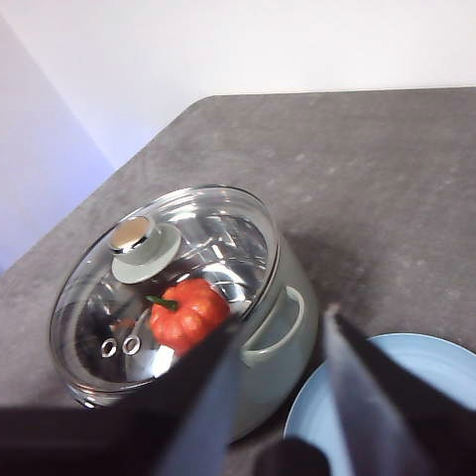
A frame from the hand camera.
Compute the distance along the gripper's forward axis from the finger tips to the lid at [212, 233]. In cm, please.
37 centimeters
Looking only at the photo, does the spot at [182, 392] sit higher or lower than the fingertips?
lower
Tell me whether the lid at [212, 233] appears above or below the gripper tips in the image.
above
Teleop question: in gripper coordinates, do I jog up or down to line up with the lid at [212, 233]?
down
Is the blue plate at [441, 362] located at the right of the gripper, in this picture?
yes
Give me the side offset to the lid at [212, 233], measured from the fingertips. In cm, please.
left 8 centimeters
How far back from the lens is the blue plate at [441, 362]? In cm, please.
41 centimeters
